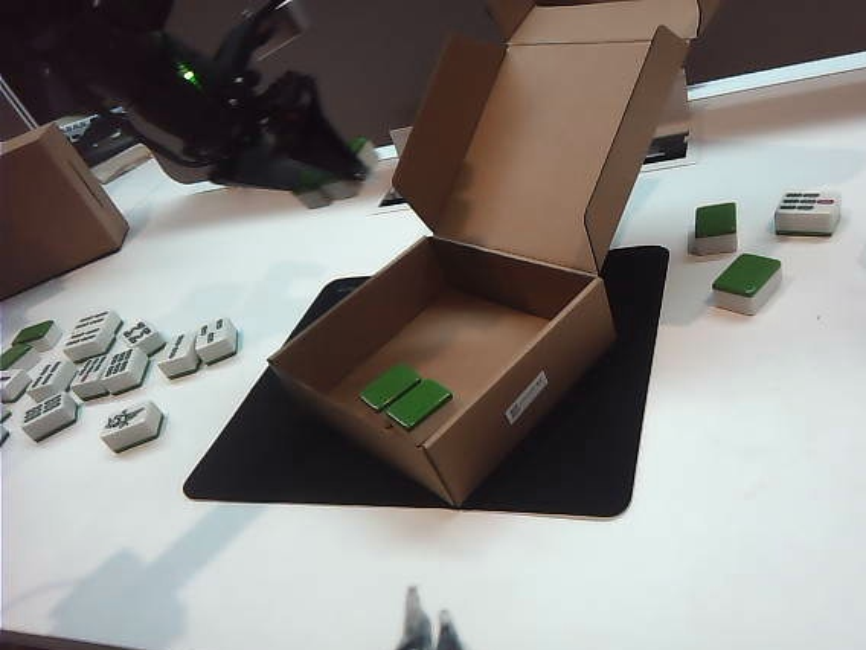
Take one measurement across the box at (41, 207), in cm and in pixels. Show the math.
Actual size ≈ 18.8 cm
Edges: (13, 140), (68, 270)
Size in pixels = √((68 - 13)² + (270 - 140)²) = 141 px
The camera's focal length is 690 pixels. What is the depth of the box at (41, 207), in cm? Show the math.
Depth = focal length × actual size / size in pixels = 690 × 18.8 / 141 = 92.0 cm
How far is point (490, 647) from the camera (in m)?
0.382
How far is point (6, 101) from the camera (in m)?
1.014
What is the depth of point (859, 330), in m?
0.473
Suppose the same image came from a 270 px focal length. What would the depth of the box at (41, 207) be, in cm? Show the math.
Depth = focal length × actual size / size in pixels = 270 × 18.8 / 141 = 36.0 cm
